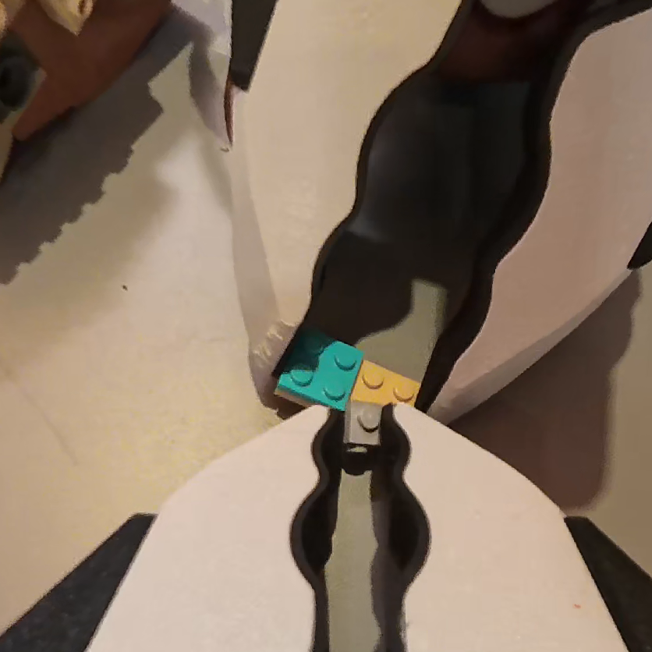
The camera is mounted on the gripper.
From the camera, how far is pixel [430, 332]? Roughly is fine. 0.17 m
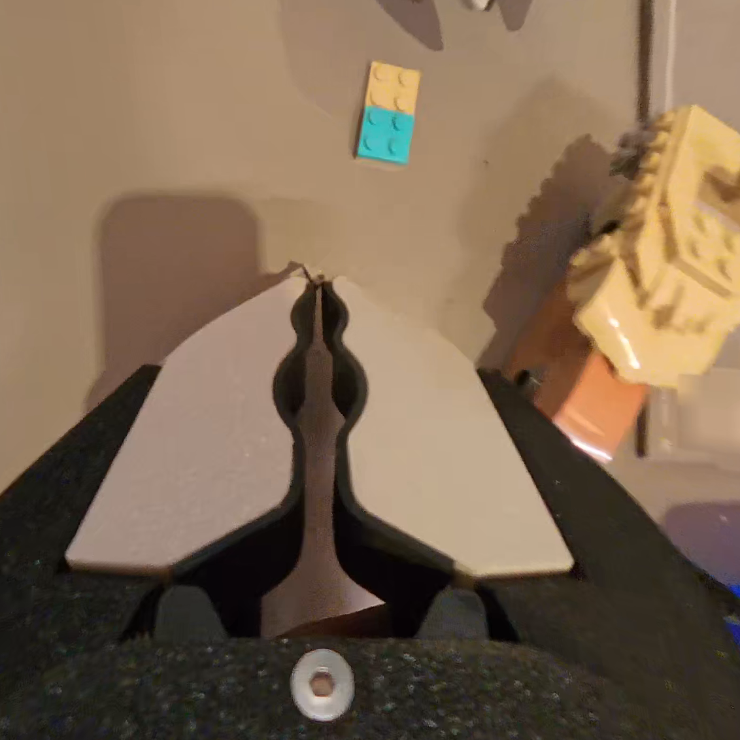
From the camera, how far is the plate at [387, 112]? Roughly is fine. 0.16 m
